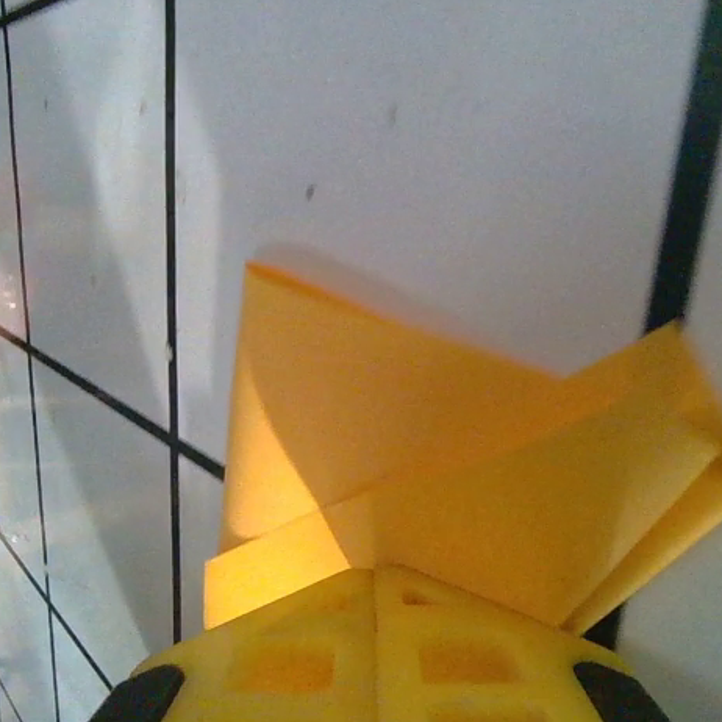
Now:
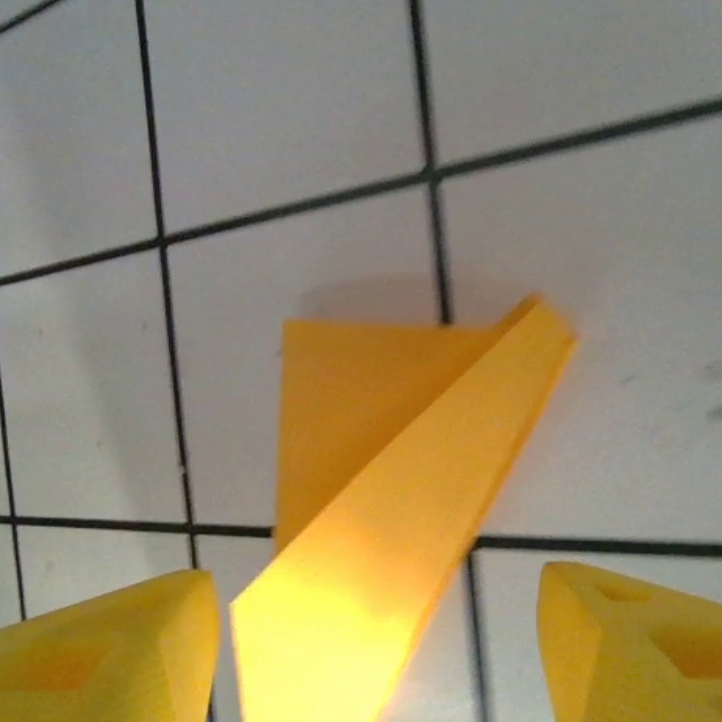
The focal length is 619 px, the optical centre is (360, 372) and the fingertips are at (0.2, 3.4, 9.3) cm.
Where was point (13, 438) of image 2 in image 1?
[27, 244]
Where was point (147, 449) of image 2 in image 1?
[138, 303]
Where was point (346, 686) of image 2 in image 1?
out of view
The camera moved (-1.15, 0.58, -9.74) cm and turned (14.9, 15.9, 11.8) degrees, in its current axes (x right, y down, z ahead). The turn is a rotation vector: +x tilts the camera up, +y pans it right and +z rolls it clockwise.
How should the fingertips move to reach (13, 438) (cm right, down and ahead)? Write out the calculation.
Match in image 1: (27, 244)
Lens distortion: small
With the camera's turn undone = (27, 244) rotated by (-14.9, -15.9, -11.8) degrees = (-245, 503)
Disparity in x = -245 − 13 = -258 px
Pixels from centre = -245 − 360 = -605 px
Depth = (focal length × move right − pixels from centre × move ahead) ÷ disparity = (619 × (-1.15) − (-605) × (-9.74)) ÷ (-258) = (-711.85 − 5892.7) ÷ (-258) = -6604.55 ÷ (-258) = 25.6 cm
Right of the camera ≈ -14.5 cm
Down from the camera ≈ 2.8 cm
From the fingertips = (right, down, depth) − fingertips = (-14.5, 2.8, 25.6) − (0.2, 3.4, 9.3) = (-14.7, -0.6, 16.3) cm
Between the fingers? no
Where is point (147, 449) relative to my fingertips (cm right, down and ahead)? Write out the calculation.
Match in image 1: (138, 303)
Lens distortion: small
With the camera's turn undone = (138, 303) rotated by (-14.9, -15.9, -11.8) degrees = (-83, 543)
Disparity in x = -83 − 147 = -230 px
Pixels from centre = -83 − 360 = -443 px
Depth = (focal length × move right − pixels from centre × move ahead) ÷ disparity = (619 × (-1.15) − (-443) × (-9.74)) ÷ (-230) = (-711.85 − 4314.82) ÷ (-230) = -5026.67 ÷ (-230) = 21.9 cm
Right of the camera = (x − centre x) × depth ÷ focal length = (147 − 360) × 21.9 ÷ 619 = -7.5 cm
Down from the camera = (y − centre y) × depth ÷ focal length = (449 − 372) × 21.9 ÷ 619 = 2.7 cm
From the fingertips = (right, down, depth) − fingertips = (-7.5, 2.7, 21.9) − (0.2, 3.4, 9.3) = (-7.7, -0.7, 12.6) cm
Between the fingers? no
